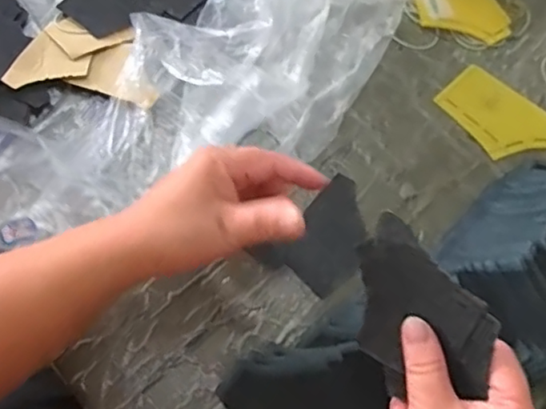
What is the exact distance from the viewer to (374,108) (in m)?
0.555

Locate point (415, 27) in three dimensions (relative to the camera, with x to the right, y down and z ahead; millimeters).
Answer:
(141, -179, 587)

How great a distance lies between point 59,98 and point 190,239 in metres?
0.241

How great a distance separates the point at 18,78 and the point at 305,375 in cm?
34.1

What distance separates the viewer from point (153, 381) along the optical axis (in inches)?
17.92

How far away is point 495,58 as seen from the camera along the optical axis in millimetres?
587

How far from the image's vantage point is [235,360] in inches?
18.40

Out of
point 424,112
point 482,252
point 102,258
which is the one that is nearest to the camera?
point 102,258

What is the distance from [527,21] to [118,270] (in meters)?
0.481

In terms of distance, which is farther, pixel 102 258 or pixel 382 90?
pixel 382 90

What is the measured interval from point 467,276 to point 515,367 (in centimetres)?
12.5

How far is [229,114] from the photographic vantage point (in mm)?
441

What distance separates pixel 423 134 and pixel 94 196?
29.6 cm

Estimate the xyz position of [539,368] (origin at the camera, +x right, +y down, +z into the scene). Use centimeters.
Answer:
(18.3, 10.9, 46.5)

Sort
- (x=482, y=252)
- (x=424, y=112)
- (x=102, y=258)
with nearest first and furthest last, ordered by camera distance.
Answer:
(x=102, y=258)
(x=482, y=252)
(x=424, y=112)

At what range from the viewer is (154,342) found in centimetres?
46.4

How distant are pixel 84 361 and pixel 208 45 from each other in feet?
0.913

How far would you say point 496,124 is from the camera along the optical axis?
0.562 metres

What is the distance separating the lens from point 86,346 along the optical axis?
0.454 metres

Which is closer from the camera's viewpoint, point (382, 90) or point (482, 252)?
point (482, 252)

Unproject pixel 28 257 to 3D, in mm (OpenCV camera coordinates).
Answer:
(-155, 32, 370)

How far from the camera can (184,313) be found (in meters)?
0.474
